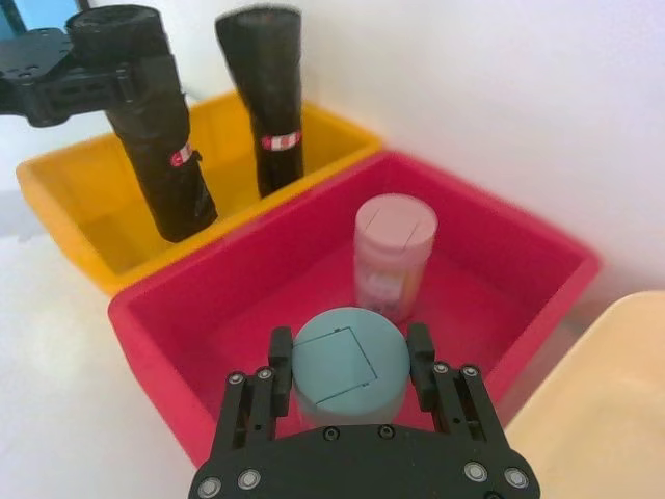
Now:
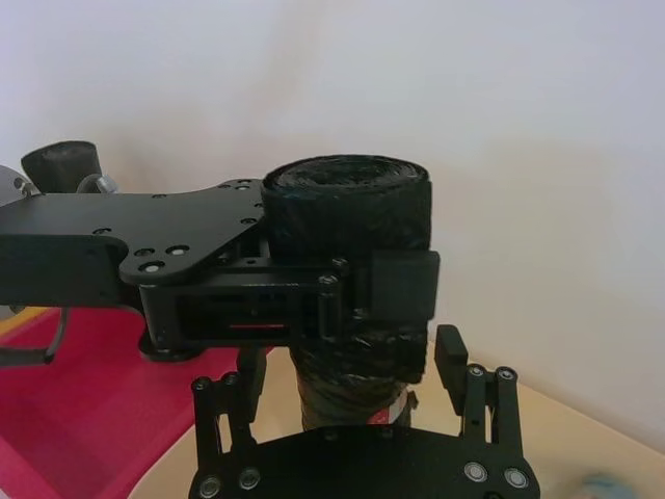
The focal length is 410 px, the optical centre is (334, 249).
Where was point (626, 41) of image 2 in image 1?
out of view
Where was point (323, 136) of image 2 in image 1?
out of view
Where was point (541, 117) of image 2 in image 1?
out of view
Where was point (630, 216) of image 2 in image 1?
out of view
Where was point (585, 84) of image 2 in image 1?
out of view
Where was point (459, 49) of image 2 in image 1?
out of view
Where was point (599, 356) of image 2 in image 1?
out of view
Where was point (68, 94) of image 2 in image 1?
out of view
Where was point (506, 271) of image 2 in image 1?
out of view
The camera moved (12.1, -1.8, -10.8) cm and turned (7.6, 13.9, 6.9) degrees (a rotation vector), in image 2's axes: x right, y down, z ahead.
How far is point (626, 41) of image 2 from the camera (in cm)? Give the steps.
Match in image 1: out of view, so can't triangulate
Depth by eye ≈ 19.5 cm
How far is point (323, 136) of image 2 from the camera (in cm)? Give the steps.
Match in image 1: out of view, so can't triangulate
Depth by eye ≈ 31.8 cm
